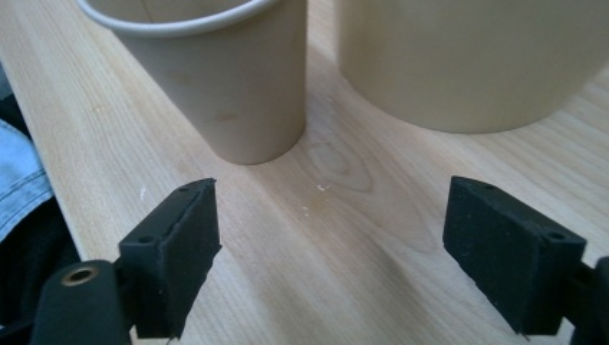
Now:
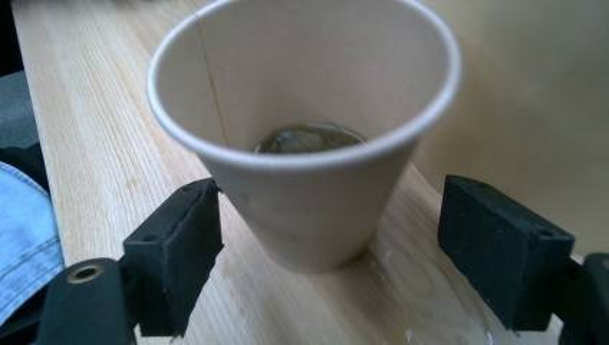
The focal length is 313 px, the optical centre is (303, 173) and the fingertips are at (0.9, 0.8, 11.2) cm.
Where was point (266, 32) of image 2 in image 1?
out of view
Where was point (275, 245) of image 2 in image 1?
[209, 132]
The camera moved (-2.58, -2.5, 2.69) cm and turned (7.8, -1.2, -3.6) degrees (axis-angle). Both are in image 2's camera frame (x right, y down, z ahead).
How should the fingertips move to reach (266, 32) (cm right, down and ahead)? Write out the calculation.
Match in image 1: out of view, so can't triangulate
Estimated depth ≈ 10.5 cm
Right of the camera = (x - centre x) × depth / focal length = (266 - 303) × 10.5 / 313 = -1.2 cm
Down from the camera = (y - centre y) × depth / focal length = (32 - 173) × 10.5 / 313 = -4.7 cm
From the fingertips = (right, down, depth) - fingertips = (-1.2, -4.7, 10.5) - (0.9, 0.8, 11.2) = (-2.1, -5.5, -0.7) cm
If I closed now, would that point be between the fingertips? no
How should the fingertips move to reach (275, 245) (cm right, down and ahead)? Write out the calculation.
Match in image 1: (209, 132)
Lens distortion: small
Corrected for the turn = (209, 132) rotated by (-7.8, 1.2, 3.6) degrees = (218, 169)
Disparity in y = 169 - 245 = -76 px
Pixels from centre = 169 - 173 = -4 px
Depth = (focal length × move down - pixels from centre × move ahead) / disparity = (313 × (-2.5) - (-4) × 2.69) / (-76) = (-782.5 - (-10.76)) / (-76) = -771.74 / (-76) = 10.2 cm
Right of the camera = (x - centre x) × depth / focal length = (275 - 303) × 10.2 / 313 = -0.9 cm
Down from the camera = (y - centre y) × depth / focal length = (245 - 173) × 10.2 / 313 = 2.3 cm
From the fingertips = (right, down, depth) - fingertips = (-0.9, 2.3, 10.2) - (0.9, 0.8, 11.2) = (-1.8, 1.5, -1.0) cm
If I closed now, would that point be between the fingertips? maybe
